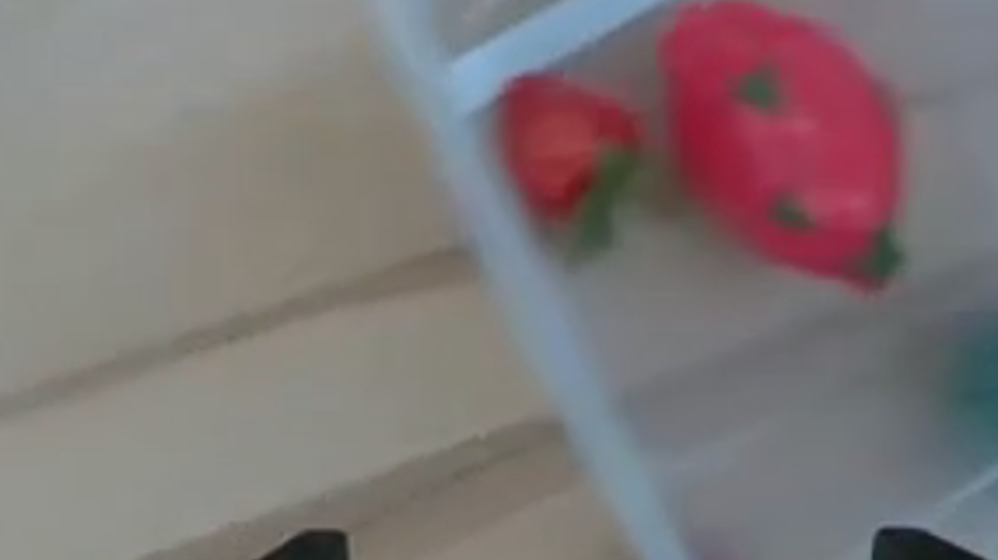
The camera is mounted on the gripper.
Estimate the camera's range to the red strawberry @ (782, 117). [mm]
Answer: About 239 mm
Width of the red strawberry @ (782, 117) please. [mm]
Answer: About 48 mm
